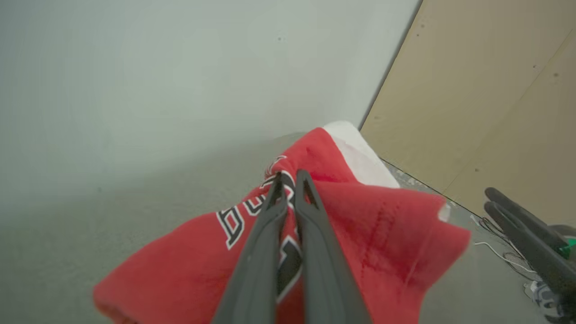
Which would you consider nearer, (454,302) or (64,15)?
(64,15)

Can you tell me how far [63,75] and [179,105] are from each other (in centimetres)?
18.1

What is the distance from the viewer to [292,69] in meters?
0.637

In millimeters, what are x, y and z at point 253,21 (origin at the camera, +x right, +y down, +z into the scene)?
(-78, -330, 463)

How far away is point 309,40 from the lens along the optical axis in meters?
0.627

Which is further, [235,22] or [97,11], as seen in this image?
[235,22]

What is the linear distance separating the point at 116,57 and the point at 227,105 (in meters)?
0.240

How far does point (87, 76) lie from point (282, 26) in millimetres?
421

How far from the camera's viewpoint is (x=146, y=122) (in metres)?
0.407

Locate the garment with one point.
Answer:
(382,233)

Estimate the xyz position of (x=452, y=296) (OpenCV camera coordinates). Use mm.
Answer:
(255, 194, 327)

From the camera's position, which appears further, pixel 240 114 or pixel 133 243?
pixel 240 114

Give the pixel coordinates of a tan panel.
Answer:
(495,90)

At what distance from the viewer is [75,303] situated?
0.177 m

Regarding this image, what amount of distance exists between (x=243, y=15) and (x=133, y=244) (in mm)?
462

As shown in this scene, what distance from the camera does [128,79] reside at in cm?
34.9

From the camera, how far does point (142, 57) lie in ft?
1.137

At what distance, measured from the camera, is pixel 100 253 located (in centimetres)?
22.0

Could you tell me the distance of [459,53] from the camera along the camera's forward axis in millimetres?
839
